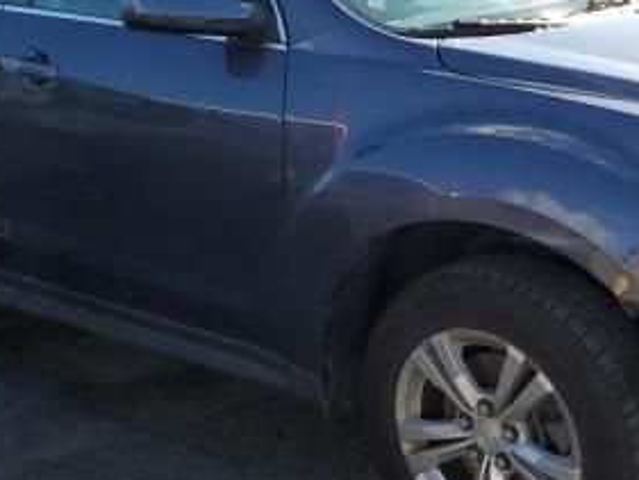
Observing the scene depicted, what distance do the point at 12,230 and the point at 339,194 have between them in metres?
1.40

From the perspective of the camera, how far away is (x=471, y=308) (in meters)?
2.74

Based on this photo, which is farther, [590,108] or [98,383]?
[98,383]

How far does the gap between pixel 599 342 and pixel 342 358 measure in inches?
32.1

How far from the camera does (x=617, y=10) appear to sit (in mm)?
3470

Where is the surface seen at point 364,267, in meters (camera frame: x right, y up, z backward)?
(0.11, -0.07, -3.02)

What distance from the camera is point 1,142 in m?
3.84

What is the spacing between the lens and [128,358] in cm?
455

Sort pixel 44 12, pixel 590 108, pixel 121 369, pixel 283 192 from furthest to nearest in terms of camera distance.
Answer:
pixel 121 369 > pixel 44 12 > pixel 283 192 > pixel 590 108

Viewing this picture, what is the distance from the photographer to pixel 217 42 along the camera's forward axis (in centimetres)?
325

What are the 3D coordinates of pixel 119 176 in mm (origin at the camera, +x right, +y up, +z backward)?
(-568, 183, -3490)

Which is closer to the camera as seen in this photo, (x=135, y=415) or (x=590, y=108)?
(x=590, y=108)

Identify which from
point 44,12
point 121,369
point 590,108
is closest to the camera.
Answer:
point 590,108

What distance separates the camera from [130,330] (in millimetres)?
3643

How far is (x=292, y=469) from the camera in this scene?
3609 millimetres

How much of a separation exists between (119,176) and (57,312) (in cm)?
62

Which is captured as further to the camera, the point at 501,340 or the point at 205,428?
the point at 205,428

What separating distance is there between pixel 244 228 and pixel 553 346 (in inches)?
38.2

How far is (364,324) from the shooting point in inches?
124

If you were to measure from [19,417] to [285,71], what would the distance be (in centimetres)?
167

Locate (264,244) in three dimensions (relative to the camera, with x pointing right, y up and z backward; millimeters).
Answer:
(-141, -11, -3186)

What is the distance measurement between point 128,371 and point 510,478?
1.93 meters

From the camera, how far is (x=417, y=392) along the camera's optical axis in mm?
2969
